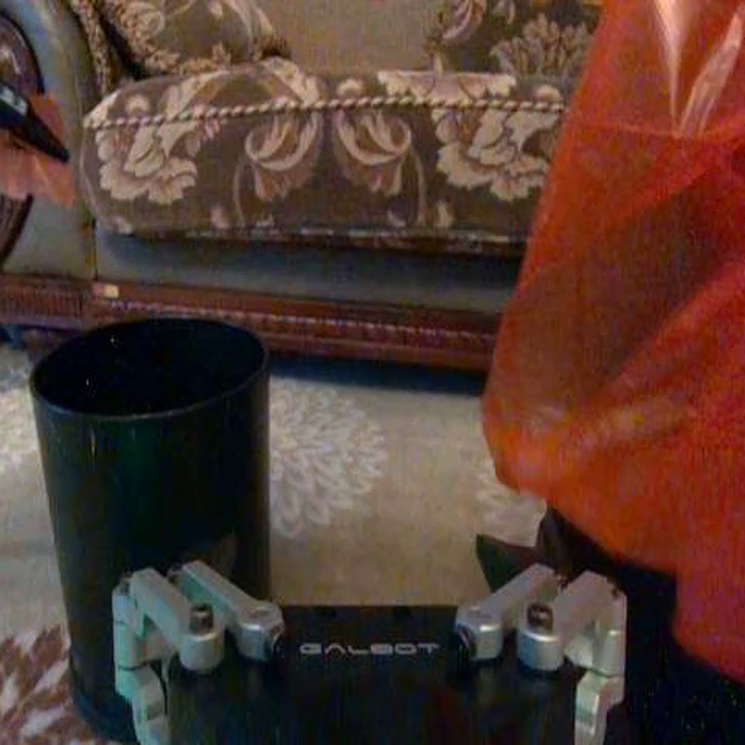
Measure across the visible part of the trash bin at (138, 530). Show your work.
Real size ≈ 19.2 cm
Endpoints: (55, 542), (267, 513)
Size in the image = √((267 - 55)² + (542 - 513)²) = 214 px
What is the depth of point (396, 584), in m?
0.66
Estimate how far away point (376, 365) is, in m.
1.18
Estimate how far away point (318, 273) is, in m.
1.00
